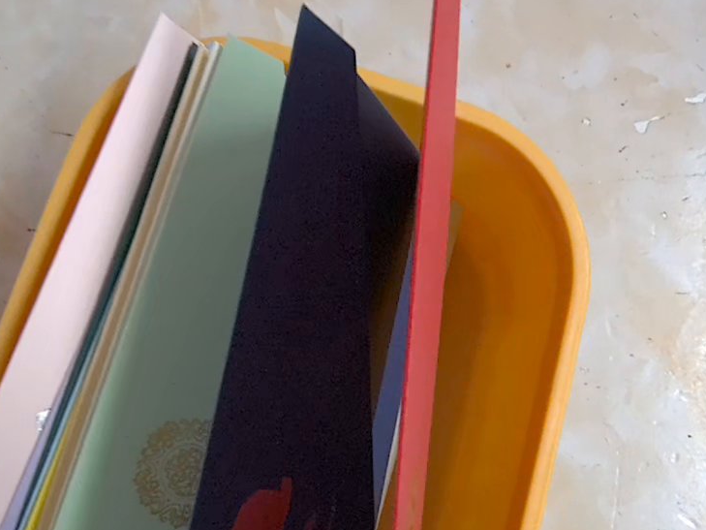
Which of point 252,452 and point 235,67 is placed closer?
point 252,452

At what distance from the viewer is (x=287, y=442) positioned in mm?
143

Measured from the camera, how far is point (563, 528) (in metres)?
0.242

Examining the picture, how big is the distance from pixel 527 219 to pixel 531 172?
0.017m

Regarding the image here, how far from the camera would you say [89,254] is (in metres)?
0.183

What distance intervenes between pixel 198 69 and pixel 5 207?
0.124m

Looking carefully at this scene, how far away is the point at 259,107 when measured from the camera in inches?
7.31

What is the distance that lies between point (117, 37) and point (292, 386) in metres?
0.199

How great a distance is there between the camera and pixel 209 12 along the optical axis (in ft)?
0.938

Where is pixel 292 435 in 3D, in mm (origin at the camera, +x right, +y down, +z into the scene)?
(-13, 36, 144)

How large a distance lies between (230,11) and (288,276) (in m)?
0.179

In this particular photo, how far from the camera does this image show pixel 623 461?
24.8cm

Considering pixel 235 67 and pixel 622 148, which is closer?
pixel 235 67

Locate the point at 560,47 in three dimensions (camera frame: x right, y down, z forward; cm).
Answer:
(9.0, -8.8, 28.6)

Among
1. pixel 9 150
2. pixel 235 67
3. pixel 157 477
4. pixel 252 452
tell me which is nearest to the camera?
pixel 252 452

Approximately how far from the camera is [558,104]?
28.1cm

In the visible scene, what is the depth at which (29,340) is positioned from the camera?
0.176m

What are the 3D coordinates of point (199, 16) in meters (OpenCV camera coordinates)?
(-0.065, -0.098, 0.285)

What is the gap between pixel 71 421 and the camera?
0.566ft

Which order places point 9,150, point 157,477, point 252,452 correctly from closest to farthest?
1. point 252,452
2. point 157,477
3. point 9,150

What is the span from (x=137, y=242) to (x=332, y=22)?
0.150 m

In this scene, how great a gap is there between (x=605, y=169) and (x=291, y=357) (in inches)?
7.32

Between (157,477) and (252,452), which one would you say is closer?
(252,452)
